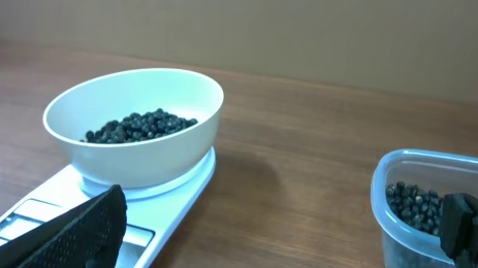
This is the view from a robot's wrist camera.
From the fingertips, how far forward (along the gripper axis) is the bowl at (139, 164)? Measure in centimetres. 15.7 cm
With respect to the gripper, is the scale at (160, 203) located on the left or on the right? Left
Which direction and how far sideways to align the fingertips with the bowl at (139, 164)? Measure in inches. 5.0 in left
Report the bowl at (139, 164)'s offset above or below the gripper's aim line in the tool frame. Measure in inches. 4.2 in down
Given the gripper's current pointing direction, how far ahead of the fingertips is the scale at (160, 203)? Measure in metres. 0.169 m
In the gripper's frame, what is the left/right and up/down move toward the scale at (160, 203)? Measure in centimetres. 12.3 cm left, 16.3 cm down
